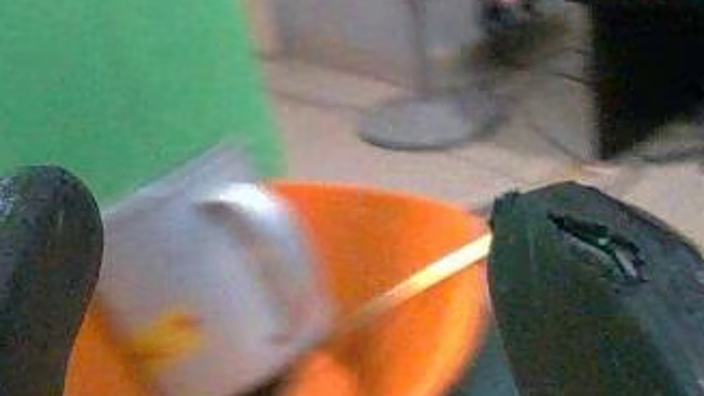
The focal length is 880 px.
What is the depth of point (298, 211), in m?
0.368
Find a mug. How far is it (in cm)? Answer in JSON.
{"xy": [212, 291], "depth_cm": 29.5}
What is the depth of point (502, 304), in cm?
9.5
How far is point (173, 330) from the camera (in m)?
0.292
